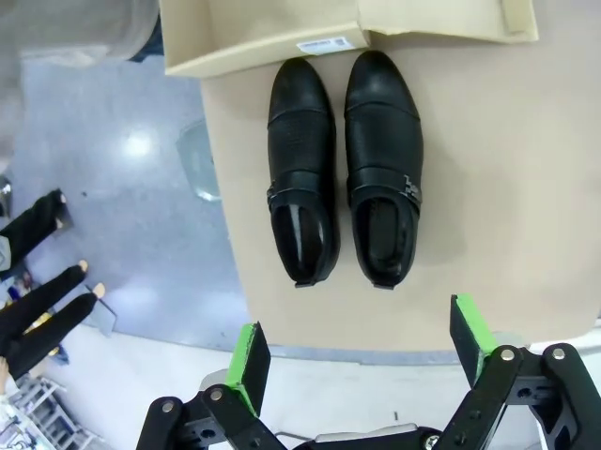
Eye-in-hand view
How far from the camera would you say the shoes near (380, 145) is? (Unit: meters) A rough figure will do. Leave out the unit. 0.3
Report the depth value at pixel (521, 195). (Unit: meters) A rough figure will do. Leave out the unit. 0.4
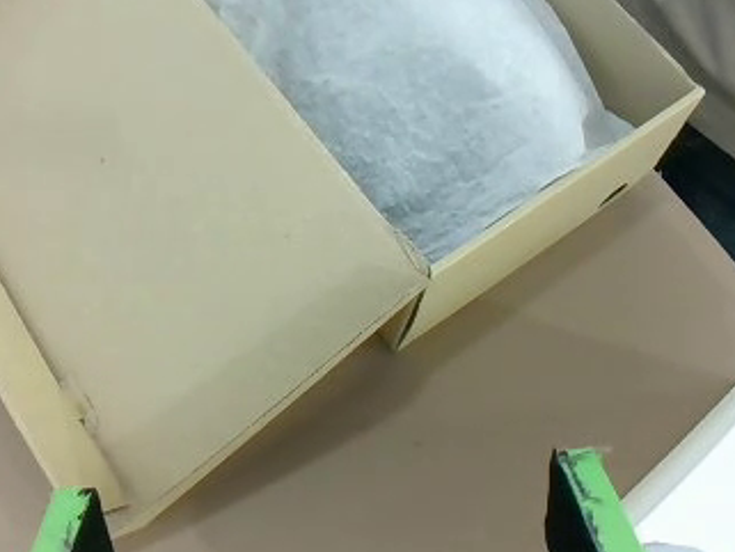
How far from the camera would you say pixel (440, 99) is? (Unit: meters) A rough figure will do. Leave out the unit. 0.5
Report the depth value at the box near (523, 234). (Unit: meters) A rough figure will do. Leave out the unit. 0.4
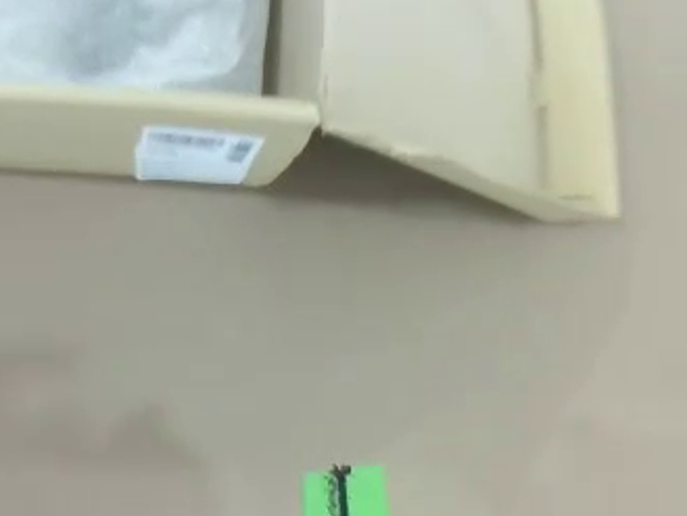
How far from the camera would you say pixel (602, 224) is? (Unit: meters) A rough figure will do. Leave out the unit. 0.5
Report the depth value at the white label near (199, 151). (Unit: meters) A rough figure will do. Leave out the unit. 0.3
